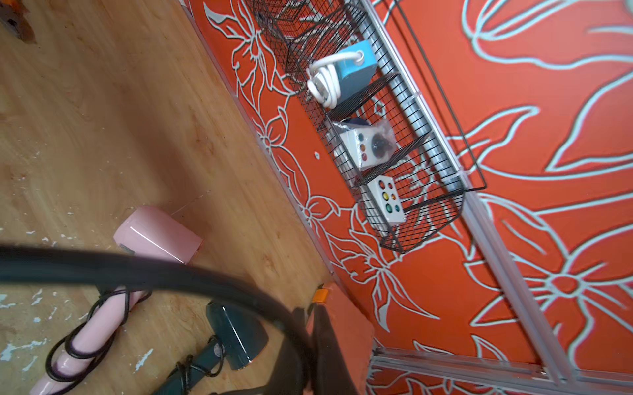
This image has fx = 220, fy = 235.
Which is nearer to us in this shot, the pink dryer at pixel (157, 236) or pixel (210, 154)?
the pink dryer at pixel (157, 236)
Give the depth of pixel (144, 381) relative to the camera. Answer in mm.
333 millimeters
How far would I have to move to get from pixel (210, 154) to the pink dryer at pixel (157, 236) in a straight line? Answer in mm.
237 millimeters
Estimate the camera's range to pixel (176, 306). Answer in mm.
389 millimeters
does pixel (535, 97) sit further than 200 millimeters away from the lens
yes
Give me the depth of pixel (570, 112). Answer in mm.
325 millimeters
